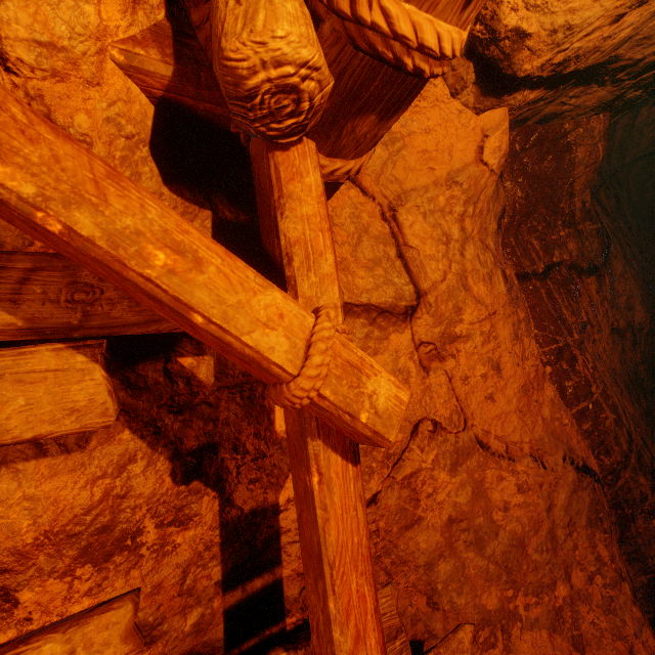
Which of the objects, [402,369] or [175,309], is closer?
[175,309]

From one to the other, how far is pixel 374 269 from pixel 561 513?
2.03 metres

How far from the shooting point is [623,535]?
2445mm

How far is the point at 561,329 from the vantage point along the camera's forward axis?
8.25ft

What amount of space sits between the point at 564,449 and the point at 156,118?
2.97 metres

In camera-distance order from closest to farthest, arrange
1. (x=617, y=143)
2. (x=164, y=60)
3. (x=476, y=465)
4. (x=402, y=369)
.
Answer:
(x=164, y=60) → (x=402, y=369) → (x=476, y=465) → (x=617, y=143)

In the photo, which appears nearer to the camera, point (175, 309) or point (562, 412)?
point (175, 309)

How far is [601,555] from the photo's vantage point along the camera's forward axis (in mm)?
2135

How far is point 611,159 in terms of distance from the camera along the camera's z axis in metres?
3.46

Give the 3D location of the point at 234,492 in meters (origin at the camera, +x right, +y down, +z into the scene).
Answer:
(-0.42, 0.75, 1.49)

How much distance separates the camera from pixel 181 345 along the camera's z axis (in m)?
1.41

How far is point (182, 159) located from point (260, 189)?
1.30 ft

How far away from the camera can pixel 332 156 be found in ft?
3.96

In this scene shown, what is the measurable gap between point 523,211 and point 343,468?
8.37 ft

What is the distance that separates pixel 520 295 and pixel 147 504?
2.65 m

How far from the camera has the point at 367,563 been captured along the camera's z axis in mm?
938

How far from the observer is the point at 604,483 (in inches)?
94.7

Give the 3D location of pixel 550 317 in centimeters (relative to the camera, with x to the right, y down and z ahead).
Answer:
(171, -7, 251)

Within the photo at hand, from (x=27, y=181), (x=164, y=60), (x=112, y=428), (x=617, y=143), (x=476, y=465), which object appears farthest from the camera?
(x=617, y=143)

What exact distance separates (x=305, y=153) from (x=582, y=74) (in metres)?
2.05

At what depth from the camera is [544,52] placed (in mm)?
1582

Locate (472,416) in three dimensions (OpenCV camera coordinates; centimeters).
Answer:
(93, 57, 211)

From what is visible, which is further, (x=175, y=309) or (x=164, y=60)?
(x=164, y=60)
